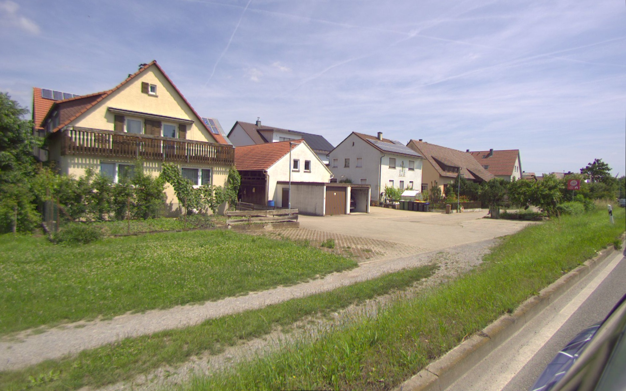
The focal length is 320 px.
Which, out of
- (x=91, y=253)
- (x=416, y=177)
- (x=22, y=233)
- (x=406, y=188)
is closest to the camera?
(x=91, y=253)

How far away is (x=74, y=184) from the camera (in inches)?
609

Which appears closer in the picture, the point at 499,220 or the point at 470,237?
the point at 470,237

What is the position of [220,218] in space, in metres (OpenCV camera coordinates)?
(-4.91, 1.41, 18.06)

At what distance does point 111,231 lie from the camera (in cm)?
1131

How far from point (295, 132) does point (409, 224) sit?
94.4ft

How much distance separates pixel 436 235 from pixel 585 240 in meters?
6.18

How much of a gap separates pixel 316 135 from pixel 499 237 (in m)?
42.4

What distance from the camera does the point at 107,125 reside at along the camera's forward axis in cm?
1863

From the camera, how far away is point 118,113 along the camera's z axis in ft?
62.2

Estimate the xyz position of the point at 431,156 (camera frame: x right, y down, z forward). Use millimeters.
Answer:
(20315, -5671, 53466)

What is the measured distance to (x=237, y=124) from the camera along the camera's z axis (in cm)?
4575

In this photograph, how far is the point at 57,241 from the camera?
9.81 metres

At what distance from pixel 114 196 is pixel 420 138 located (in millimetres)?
51397

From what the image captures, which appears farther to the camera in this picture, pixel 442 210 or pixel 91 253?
pixel 442 210

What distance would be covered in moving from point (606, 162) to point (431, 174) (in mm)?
32509

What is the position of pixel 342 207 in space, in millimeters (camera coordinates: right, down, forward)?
(2740, 1272, 26613)

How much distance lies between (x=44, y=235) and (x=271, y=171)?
18.3m

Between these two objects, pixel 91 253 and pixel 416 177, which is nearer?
pixel 91 253

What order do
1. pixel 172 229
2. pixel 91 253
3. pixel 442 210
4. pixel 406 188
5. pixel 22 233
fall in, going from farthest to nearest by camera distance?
1. pixel 406 188
2. pixel 442 210
3. pixel 172 229
4. pixel 22 233
5. pixel 91 253

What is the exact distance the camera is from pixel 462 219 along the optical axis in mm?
25150

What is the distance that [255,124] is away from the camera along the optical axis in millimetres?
47111

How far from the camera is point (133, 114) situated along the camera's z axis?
19.4 meters
